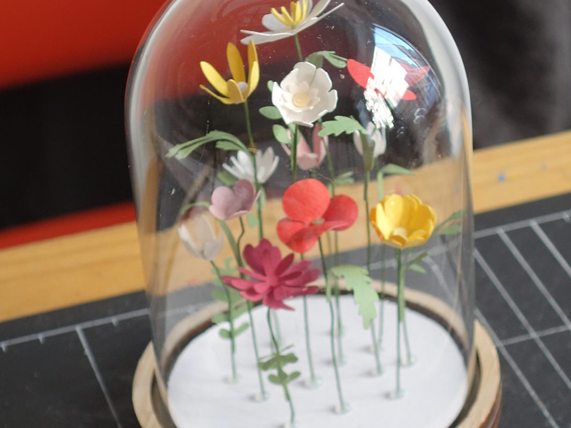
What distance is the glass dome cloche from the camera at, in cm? The depth is 55.3 centimeters.
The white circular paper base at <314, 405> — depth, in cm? It's about 56.6 centimeters away.
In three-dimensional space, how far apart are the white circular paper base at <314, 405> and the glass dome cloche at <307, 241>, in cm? About 4.5 centimeters, straight-line.
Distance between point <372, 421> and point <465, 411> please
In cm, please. Close to 2.5 centimeters.
